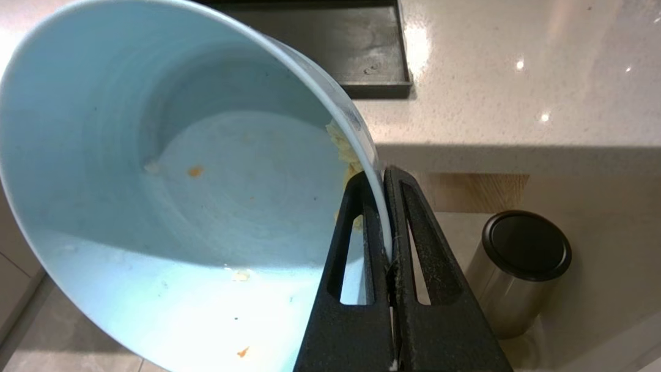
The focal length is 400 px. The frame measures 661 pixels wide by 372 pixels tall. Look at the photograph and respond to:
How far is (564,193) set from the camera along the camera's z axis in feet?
3.19

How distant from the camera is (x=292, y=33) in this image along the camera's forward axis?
520mm

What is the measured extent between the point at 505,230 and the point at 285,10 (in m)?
0.71

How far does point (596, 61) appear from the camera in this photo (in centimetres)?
45.6

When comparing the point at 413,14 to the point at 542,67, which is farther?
the point at 413,14

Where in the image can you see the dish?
(158,188)

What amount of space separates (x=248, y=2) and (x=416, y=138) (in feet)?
1.17

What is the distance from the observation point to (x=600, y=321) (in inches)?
31.62

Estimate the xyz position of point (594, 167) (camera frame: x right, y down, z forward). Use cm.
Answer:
(25.7, -1.8, 37.0)

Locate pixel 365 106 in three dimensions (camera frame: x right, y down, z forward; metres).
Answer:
(0.036, -0.083, 0.411)

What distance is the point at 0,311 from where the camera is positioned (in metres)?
1.07

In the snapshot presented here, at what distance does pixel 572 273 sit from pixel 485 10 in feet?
2.28

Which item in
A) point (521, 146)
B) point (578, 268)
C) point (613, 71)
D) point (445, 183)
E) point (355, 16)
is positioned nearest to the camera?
point (521, 146)

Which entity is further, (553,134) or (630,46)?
(630,46)

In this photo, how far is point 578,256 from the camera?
89.2 centimetres

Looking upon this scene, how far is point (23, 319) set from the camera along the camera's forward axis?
1190 mm

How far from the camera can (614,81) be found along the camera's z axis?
427 millimetres

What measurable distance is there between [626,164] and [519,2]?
32.5 centimetres
